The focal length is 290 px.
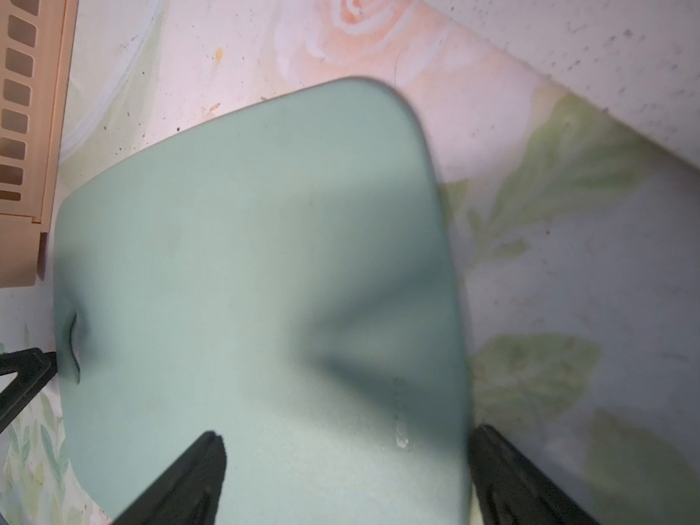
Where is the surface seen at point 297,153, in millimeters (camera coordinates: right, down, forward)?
(-22, -42, 123)

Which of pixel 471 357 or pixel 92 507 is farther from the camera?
pixel 92 507

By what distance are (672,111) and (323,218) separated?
9.9 centimetres

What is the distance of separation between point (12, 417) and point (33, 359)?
3.6 cm

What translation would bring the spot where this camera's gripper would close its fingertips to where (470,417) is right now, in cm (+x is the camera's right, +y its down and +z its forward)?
(3.8, -0.6, 0.1)

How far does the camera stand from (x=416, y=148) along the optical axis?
0.335 feet

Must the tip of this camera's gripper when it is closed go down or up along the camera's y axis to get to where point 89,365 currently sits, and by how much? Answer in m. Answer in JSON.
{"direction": "down", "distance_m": 0.023}

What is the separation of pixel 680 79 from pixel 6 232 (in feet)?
1.35

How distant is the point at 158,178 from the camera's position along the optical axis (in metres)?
0.17

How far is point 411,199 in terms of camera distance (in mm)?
102

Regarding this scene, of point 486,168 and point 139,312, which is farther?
point 139,312

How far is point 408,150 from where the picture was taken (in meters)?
0.10

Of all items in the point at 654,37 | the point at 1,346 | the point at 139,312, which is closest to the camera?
the point at 654,37

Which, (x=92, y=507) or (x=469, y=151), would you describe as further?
(x=92, y=507)

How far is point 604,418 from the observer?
82mm

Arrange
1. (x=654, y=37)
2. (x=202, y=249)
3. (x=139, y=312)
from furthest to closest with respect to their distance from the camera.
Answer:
(x=139, y=312), (x=202, y=249), (x=654, y=37)

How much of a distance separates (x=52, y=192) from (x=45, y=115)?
2.40 inches

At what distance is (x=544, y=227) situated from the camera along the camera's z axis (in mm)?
88

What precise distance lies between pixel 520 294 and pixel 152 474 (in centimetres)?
22.9

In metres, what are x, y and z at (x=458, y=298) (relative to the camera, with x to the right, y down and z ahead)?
(0.035, 0.011, 0.098)

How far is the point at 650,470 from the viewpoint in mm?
78

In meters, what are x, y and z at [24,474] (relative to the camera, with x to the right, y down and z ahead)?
(-0.373, 0.226, 0.312)

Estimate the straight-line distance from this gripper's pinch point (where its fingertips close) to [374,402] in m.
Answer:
0.02

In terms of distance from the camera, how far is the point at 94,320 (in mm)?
211

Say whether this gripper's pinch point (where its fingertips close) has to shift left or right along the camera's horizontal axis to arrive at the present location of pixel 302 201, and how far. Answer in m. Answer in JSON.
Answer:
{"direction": "left", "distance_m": 0.020}

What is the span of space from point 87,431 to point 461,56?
339 mm

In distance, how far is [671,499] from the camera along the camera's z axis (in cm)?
7.6
